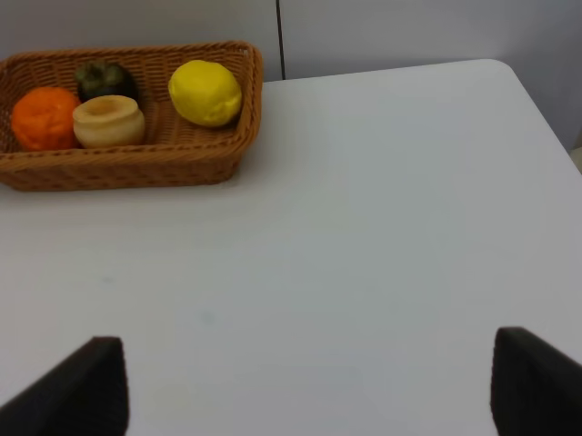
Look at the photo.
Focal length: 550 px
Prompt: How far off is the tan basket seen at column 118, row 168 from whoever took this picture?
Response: approx. 53 centimeters

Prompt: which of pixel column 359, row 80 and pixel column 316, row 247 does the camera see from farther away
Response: pixel column 359, row 80

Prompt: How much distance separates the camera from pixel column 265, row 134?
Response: approx. 62 centimeters

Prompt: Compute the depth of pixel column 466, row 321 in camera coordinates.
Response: approx. 44 centimeters

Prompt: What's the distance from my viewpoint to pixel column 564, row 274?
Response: approx. 46 centimeters

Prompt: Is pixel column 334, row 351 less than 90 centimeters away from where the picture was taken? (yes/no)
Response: yes

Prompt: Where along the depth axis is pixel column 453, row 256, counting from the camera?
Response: approx. 48 centimeters

